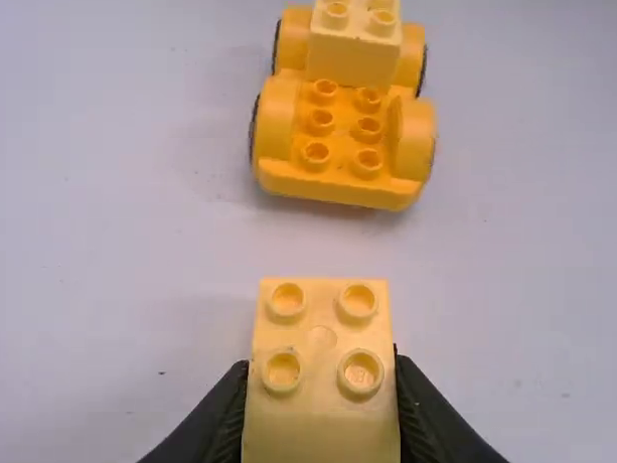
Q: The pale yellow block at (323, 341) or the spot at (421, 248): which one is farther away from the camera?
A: The spot at (421, 248)
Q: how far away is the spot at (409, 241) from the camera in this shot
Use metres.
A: 0.139 m
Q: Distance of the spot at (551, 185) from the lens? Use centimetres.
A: 16.3 cm
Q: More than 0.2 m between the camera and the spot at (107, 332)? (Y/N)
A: N
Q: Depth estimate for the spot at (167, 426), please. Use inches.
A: 3.9 in
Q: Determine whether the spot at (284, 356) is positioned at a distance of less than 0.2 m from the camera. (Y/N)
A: Y
